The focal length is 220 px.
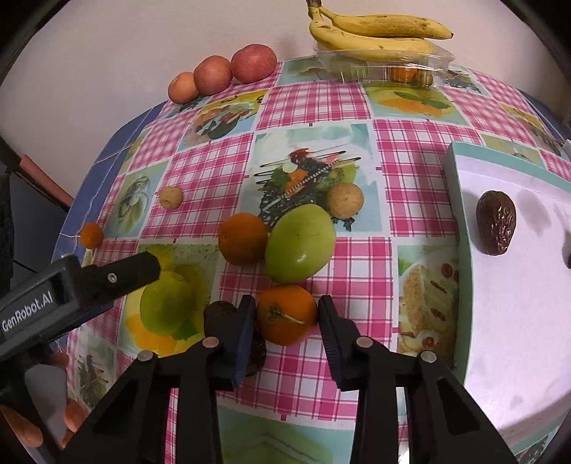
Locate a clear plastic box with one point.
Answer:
[385,67]

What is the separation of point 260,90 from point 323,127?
0.503 feet

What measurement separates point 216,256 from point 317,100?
0.203 metres

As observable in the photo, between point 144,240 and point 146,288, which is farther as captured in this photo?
point 144,240

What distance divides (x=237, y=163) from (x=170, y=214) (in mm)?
89

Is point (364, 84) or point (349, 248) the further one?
point (364, 84)

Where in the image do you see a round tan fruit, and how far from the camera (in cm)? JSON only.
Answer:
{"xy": [345, 200], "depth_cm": 13.5}

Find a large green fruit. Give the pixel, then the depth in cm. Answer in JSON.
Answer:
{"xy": [301, 246], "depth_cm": 11.5}

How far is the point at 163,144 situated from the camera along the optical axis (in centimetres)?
27.6

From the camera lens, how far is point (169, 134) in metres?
0.283

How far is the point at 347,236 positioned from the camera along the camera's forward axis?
0.480 feet

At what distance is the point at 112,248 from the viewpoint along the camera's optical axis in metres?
0.222

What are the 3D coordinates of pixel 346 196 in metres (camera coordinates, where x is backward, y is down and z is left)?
(-0.135, -0.031, -0.040)

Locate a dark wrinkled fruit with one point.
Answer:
[496,222]

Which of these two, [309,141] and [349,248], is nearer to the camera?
[349,248]

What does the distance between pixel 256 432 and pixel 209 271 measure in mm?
127

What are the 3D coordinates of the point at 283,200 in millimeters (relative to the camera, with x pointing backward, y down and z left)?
(-173, -35, 1)

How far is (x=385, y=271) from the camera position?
13.0cm

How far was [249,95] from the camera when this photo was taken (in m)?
0.264

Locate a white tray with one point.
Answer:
(527,321)

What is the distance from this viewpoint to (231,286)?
0.510 ft

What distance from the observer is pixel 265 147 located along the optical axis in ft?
0.660
